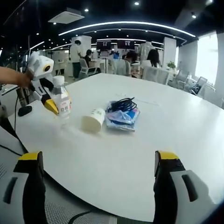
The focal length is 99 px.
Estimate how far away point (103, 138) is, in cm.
31.8
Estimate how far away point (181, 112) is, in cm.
43.8
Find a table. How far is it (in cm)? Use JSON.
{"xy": [143, 154], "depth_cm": 25.0}
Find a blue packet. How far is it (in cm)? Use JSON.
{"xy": [122, 118], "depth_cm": 36.2}
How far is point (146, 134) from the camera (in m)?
0.32
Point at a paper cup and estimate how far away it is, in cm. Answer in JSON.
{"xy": [93, 119], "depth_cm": 32.1}
